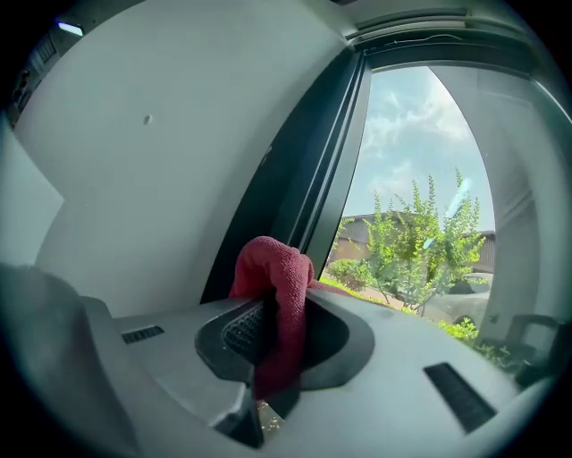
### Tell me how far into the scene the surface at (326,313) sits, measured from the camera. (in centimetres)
6.8 centimetres

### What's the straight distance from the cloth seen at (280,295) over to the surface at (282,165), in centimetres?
12.9 centimetres

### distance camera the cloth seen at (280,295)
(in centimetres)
8.0 centimetres

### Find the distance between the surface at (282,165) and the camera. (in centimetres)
14.3 centimetres

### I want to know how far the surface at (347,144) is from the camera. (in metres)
0.170 metres

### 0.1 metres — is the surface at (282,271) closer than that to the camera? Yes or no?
yes

